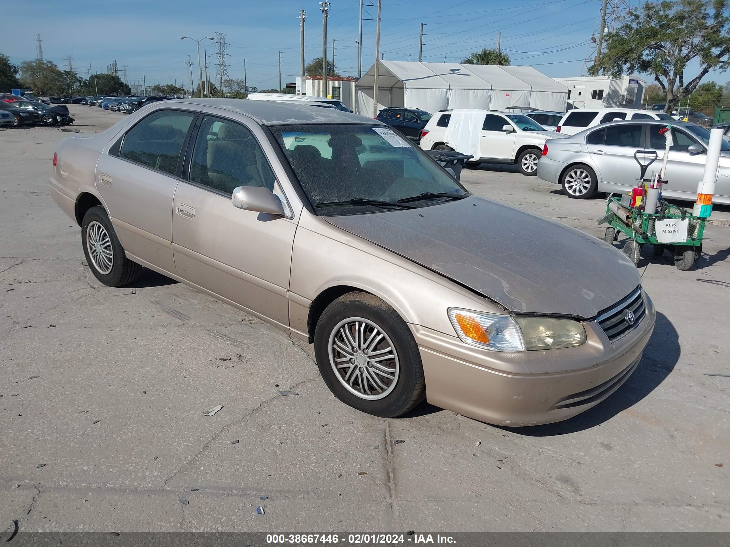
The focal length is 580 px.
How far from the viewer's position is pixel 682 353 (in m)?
4.25

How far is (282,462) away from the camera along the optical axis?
2.85 m

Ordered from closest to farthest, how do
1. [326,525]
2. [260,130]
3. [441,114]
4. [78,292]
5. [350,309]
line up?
[326,525] → [350,309] → [260,130] → [78,292] → [441,114]

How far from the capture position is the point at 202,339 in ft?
13.8

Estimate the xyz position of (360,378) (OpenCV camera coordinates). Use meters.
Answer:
(-0.03, 0.59, 3.24)

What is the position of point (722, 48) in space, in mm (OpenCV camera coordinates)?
(18239, -11472, 29578)

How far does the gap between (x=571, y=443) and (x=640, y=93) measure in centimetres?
3840

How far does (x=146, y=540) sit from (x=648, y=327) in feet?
9.28

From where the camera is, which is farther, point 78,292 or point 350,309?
point 78,292

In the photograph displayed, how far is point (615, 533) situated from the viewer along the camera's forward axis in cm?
246

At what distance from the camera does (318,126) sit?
4.06 m

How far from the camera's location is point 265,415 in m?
3.26

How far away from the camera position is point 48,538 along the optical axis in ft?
7.61

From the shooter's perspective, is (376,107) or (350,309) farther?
(376,107)

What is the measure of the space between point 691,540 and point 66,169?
5.33m

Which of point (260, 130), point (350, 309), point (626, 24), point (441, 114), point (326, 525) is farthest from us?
point (626, 24)

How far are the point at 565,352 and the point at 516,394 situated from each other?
320 millimetres

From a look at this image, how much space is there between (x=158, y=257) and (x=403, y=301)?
7.60 feet

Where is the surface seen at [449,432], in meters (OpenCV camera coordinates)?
(0.46, 0.87, 3.17)

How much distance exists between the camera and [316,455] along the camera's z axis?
2.91 m

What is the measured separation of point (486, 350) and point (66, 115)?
1342 inches

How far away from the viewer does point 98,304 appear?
4785 mm
